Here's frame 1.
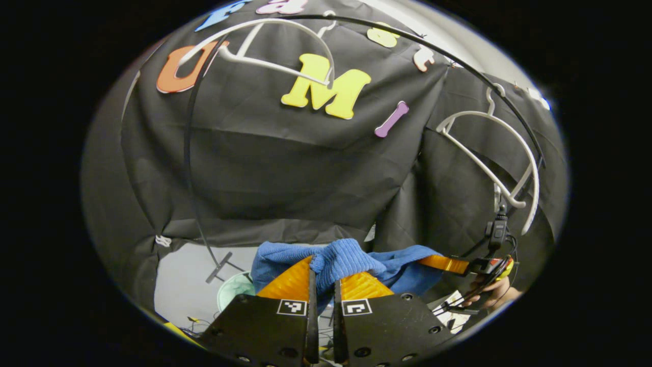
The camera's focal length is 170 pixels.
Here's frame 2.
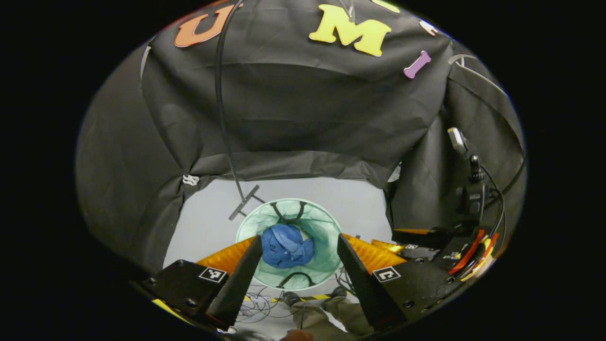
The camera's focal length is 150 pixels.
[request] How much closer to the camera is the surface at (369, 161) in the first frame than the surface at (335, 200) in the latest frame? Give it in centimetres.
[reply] 23.1 centimeters
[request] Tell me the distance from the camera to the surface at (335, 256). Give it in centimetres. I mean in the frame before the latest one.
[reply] 11.8 centimeters
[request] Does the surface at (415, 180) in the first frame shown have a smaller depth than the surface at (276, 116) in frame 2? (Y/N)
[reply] N
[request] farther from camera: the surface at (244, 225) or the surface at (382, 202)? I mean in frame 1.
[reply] The surface at (382, 202)
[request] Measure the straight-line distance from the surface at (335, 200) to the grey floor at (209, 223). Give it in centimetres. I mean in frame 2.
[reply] 84.2 centimeters
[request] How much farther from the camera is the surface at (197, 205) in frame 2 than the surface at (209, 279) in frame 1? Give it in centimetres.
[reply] 19.4 centimeters
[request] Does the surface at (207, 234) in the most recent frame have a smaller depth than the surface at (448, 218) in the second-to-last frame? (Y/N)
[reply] N
